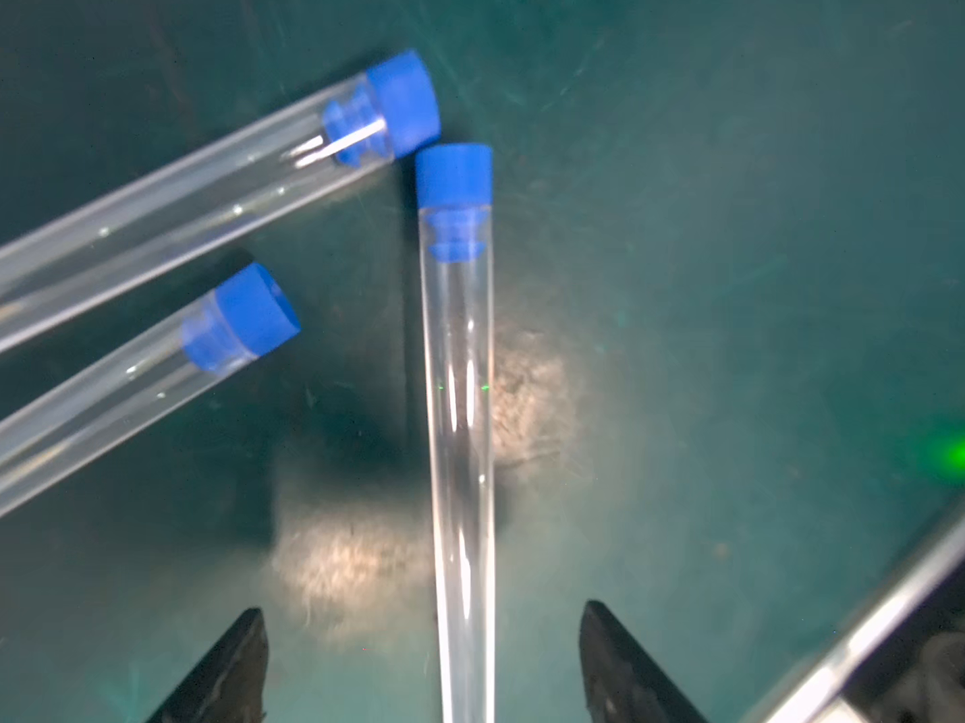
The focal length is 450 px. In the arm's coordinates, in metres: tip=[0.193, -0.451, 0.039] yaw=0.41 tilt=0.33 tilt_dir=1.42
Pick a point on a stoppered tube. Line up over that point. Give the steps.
Stoppered tube: at (458, 443)
Going straight down, the gripper lands at: (408, 528)
Gap right in the image ≈ 0.014 m
Gap up in the image ≈ 0.021 m
Image right, in the arm's axes = (cos(yaw), sin(yaw)) = (cos(0.41), sin(0.41)) = (0.917, 0.399)
Image up, in the arm's axes = (-sin(yaw), cos(yaw)) = (-0.399, 0.917)
Move = gap right × image right + gap up × image up = 0.014 × (0.917, 0.399) + 0.021 × (-0.399, 0.917) = (0.004, 0.025) m
Goal = tip + move = (0.193, -0.451) + (0.004, 0.025) = (0.197, -0.426) m
Length of the move = √(0.004² + 0.025²) = 0.025 m
Already lined up (within 0.02 m)? 0.025 ≥ 0.02, so no
